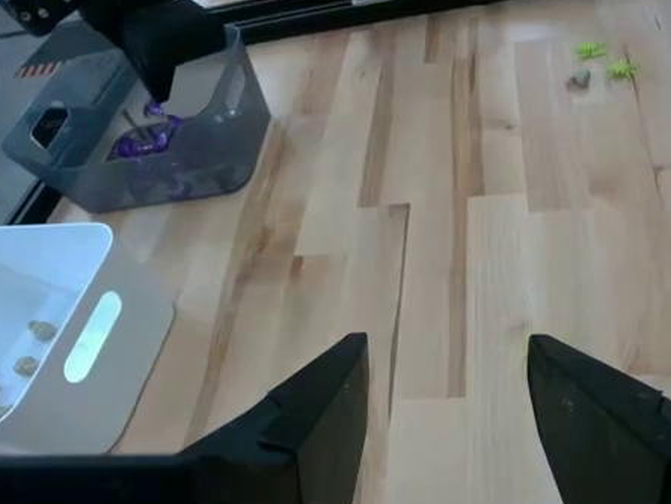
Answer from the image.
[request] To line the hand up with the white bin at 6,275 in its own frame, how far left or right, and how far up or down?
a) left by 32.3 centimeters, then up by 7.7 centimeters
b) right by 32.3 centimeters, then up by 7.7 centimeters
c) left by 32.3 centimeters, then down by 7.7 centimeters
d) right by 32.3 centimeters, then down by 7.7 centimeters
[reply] c
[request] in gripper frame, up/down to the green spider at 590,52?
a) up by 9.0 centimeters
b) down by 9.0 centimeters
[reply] a
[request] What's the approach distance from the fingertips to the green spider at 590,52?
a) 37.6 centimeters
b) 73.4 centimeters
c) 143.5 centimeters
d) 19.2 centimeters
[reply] a
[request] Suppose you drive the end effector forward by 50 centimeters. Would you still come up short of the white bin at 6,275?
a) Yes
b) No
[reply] b
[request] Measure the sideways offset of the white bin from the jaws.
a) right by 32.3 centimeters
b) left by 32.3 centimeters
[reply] b
